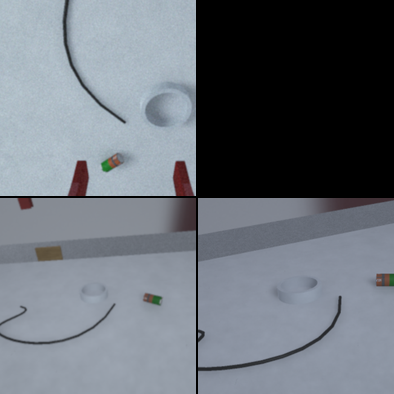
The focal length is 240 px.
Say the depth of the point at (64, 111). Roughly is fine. 47 centimeters.
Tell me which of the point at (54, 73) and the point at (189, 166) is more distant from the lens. The point at (189, 166).
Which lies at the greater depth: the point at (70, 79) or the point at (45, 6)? The point at (70, 79).
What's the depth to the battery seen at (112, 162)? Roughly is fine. 50 centimeters.
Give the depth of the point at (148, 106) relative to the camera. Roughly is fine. 44 centimeters.
